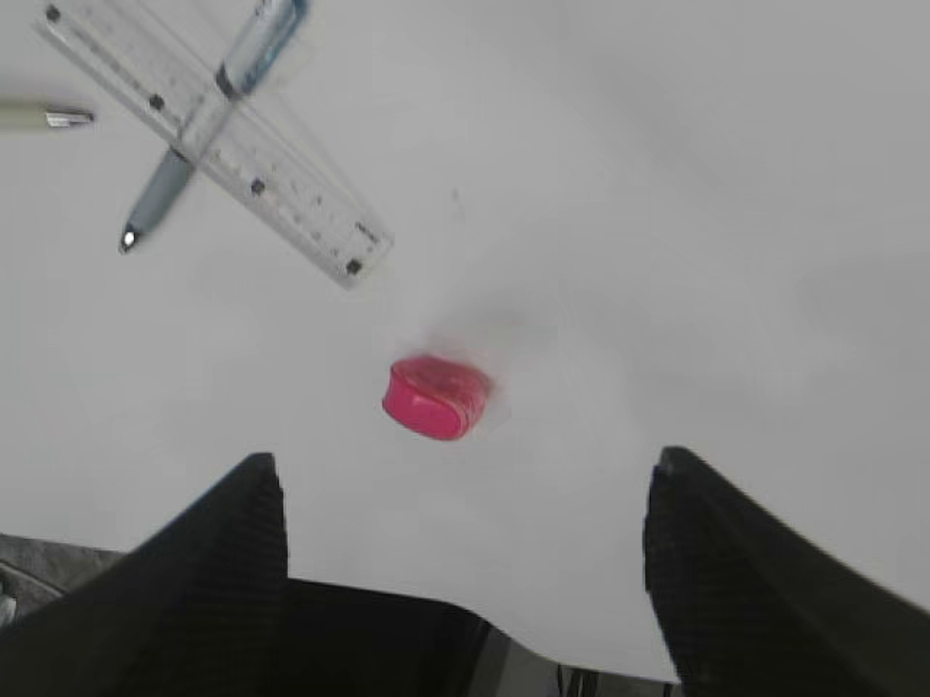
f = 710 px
Prompt: If only the right half of the picture were blacked out, would the pen near <169, 180> be mostly blacked out too?
Response: no

Prompt: Relative to the ruler near <121, 44>, is a rightward gripper move in the camera view a move toward or away from it?
Response: away from

